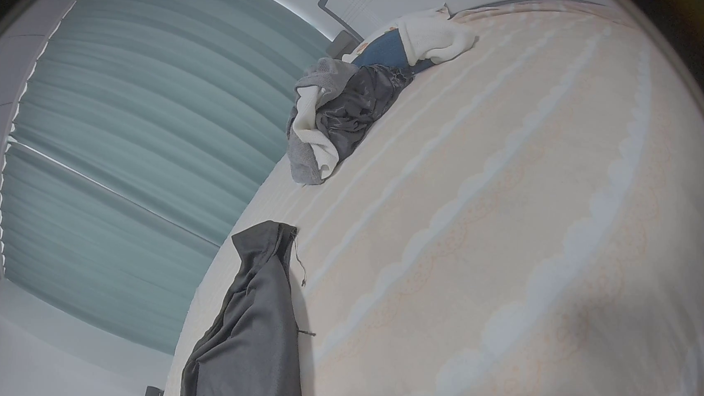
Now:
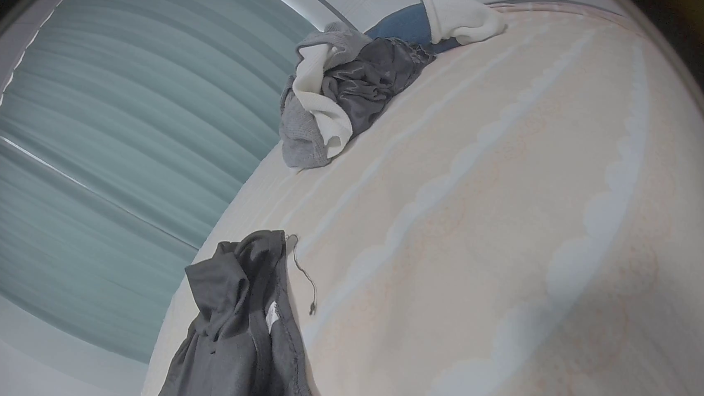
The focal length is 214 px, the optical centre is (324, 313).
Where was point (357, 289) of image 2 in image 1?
[326, 270]
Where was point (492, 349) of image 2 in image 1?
[372, 291]
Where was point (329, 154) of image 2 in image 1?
[322, 176]
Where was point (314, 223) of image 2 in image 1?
[309, 230]
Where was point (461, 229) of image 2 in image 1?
[374, 235]
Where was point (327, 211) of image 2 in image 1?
[317, 222]
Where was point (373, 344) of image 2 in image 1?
[328, 296]
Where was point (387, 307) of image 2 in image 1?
[336, 278]
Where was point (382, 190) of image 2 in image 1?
[346, 210]
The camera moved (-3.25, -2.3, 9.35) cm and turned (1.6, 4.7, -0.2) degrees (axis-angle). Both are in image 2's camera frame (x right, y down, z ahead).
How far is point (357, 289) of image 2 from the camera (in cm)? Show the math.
In image 1: (326, 270)
Lens distortion: small
Without the rotation = (326, 270) rotated by (-1.6, -4.7, 0.2) degrees = (309, 276)
Disparity in x = 309 − 357 = -48 px
Pixels from centre = 309 − 324 = -15 px
Depth = (focal length × move right − pixels from centre × move ahead) ÷ disparity = (214 × (-3.25) − (-15) × 9.35) ÷ (-48) = (-695.5 − (-140.25)) ÷ (-48) = -555.25 ÷ (-48) = 11.6 cm
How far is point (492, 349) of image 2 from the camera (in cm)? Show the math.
In image 1: (372, 291)
Lens distortion: too large to triangulate
Depth by eye ≈ 5.7 cm
